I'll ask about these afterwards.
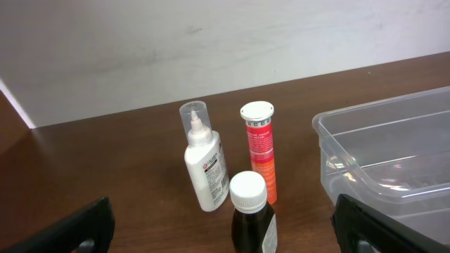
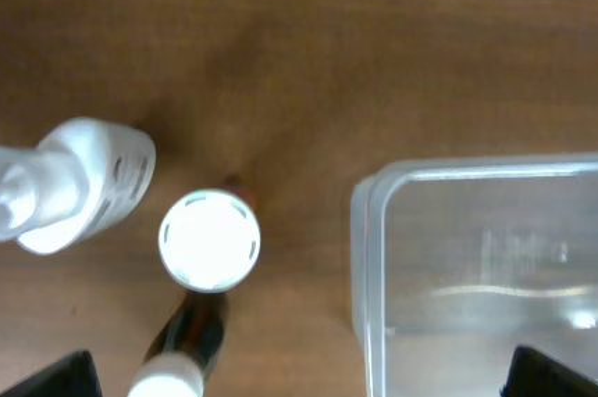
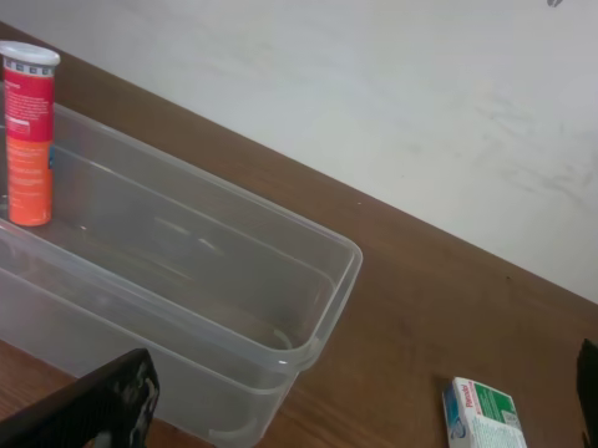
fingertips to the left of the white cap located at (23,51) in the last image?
no

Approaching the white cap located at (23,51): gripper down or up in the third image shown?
up

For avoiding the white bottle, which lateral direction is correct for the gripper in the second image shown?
right

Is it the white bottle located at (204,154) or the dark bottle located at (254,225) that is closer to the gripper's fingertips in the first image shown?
the dark bottle

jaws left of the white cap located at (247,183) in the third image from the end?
yes

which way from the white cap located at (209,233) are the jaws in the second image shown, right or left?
right

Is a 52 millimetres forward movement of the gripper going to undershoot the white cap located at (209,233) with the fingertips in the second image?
yes

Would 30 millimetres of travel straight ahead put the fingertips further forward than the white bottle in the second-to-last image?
no

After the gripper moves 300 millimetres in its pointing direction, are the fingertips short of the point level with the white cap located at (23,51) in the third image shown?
no

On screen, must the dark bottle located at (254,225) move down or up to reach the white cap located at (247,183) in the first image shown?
up

